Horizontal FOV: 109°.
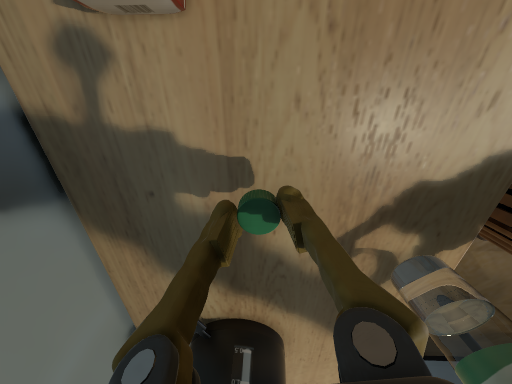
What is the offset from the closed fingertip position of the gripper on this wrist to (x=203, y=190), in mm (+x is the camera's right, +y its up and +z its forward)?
(-56, 15, 52)

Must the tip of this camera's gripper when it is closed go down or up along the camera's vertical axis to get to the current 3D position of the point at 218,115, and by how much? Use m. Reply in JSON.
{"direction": "up", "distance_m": 0.079}

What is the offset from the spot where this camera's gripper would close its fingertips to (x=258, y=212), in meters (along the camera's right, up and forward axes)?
(-0.001, 0.000, -0.011)

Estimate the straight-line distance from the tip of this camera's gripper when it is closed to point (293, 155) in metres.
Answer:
0.067

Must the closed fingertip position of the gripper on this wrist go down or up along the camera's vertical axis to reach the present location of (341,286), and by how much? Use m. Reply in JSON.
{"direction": "down", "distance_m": 0.018}

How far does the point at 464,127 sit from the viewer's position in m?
0.154

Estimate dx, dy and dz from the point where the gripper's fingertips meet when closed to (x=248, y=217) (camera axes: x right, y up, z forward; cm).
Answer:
(-0.7, -0.4, -0.9)

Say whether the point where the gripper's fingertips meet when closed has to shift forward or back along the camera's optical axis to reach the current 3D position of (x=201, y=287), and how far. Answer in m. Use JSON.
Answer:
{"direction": "back", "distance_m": 0.049}

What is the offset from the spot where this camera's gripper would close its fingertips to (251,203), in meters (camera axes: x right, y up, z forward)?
(-0.005, 0.006, -0.014)

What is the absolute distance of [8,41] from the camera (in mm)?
136

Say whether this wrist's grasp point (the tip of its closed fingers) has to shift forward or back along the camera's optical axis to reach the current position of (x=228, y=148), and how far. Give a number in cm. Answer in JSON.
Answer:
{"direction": "forward", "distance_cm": 3.2}

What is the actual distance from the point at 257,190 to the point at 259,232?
0.100 feet

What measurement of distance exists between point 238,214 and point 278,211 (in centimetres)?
2.7

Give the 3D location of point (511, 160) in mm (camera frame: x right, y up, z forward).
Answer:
(232, 29, 166)

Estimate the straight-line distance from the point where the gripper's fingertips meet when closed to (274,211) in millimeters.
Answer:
15

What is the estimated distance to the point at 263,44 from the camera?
13.3 cm

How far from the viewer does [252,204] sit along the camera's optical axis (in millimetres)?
122

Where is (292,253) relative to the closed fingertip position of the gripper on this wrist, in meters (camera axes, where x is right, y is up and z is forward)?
(0.042, -0.061, 0.087)

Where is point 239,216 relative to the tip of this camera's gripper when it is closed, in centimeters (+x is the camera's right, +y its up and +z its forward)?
(-1.4, -0.3, -0.9)

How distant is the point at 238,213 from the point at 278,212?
0.089 ft
